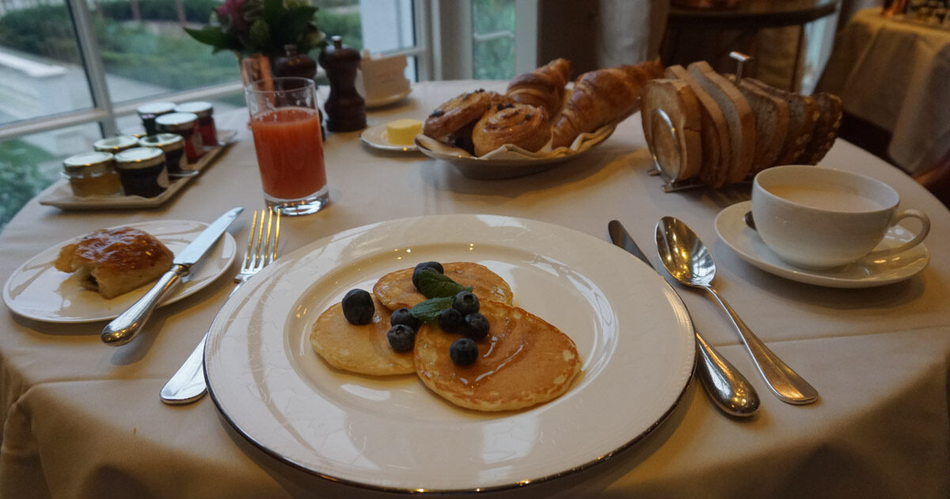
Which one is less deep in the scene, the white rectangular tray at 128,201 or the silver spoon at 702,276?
The silver spoon.
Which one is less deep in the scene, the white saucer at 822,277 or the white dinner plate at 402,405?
The white dinner plate.
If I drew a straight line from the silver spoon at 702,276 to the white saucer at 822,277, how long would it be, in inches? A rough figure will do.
3 in.
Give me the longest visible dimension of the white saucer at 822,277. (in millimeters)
150 mm.
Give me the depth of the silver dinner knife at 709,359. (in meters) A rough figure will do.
0.46 m.
